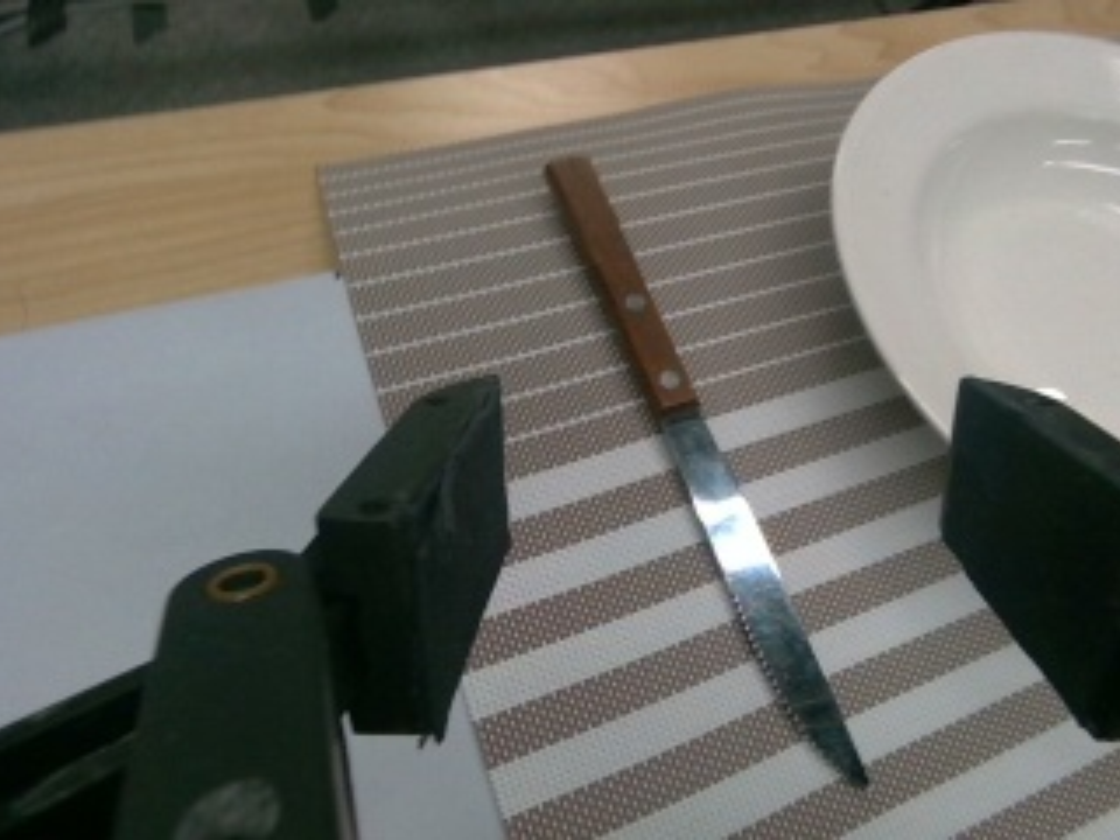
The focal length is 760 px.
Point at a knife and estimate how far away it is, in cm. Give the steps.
Pixel: (680, 421)
Edge pixels: (569, 159), (834, 769)
Apparent span = √((834 − 569)² + (769 − 159)²) = 665 px
Actual span ≈ 19.7 cm
Distance from the camera = focal length × actual span ÷ apparent span = 760 × 19.7 ÷ 665 = 22.5 cm
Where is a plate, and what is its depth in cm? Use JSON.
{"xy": [1118, 246], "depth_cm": 27.7}
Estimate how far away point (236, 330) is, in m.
0.22
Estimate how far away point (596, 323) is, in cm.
23.7
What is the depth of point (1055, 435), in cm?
8.5
